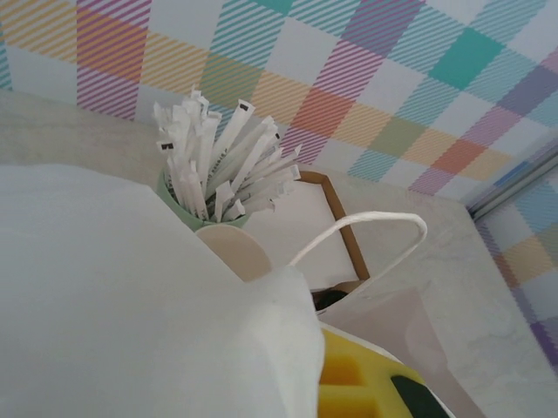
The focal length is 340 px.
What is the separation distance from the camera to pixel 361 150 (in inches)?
27.58

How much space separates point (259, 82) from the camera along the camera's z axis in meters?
0.554

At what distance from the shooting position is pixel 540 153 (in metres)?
0.772

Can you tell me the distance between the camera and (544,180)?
0.790 metres

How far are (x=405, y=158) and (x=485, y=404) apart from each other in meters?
0.466

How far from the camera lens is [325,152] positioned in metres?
0.696

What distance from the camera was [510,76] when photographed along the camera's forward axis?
59.6 cm

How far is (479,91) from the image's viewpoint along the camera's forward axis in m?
0.616

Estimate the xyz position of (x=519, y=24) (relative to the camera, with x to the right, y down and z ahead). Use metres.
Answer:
(0.378, -0.286, 0.523)

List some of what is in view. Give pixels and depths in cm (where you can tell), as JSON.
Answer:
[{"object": "brown-framed holder", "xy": [336, 218]}, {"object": "napkin", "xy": [130, 296]}, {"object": "cream-lined cup", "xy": [234, 250], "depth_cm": 35.4}]

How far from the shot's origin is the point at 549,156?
76.1 centimetres

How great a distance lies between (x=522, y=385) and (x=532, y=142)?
1.627 ft

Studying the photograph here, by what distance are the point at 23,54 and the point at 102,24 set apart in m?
0.128

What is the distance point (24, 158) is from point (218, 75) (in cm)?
29.9

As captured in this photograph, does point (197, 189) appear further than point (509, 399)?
No

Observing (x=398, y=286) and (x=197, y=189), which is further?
(x=398, y=286)

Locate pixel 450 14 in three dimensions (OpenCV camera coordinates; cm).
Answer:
(26.0, -28.9, 49.9)

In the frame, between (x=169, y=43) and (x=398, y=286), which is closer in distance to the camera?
(x=169, y=43)
